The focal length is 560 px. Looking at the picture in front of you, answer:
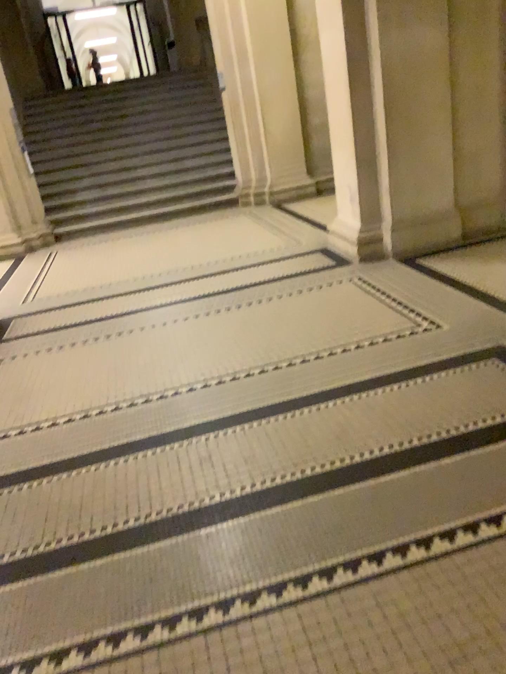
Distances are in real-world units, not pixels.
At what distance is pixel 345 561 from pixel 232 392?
1315mm

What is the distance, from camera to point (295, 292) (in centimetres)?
433

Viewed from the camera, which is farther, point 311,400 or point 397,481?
point 311,400

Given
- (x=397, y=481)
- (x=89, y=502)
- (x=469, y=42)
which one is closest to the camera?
(x=397, y=481)

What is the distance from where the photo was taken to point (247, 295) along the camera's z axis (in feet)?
14.6

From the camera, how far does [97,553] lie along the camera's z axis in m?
1.95

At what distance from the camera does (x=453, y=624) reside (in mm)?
1479

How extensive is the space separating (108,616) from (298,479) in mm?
825

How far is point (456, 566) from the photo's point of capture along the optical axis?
165 centimetres

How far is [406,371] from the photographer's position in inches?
112

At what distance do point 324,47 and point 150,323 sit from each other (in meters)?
2.48

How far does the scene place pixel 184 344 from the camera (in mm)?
3656

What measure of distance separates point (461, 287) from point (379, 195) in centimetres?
105

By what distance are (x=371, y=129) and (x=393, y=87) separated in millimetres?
326

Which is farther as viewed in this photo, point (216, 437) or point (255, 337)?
point (255, 337)

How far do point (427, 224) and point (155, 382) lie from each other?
2.64 meters

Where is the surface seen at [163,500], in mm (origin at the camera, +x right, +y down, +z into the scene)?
(-342, 661, 2170)

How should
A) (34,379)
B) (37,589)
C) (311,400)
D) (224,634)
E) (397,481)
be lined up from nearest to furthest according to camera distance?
(224,634), (37,589), (397,481), (311,400), (34,379)

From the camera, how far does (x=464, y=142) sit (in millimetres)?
4461

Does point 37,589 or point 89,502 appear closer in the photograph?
point 37,589

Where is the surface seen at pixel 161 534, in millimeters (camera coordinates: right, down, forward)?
(-323, 727, 1988)

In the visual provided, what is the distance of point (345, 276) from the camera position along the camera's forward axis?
450cm

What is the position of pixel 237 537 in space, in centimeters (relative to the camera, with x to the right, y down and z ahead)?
(-5, 71, 191)
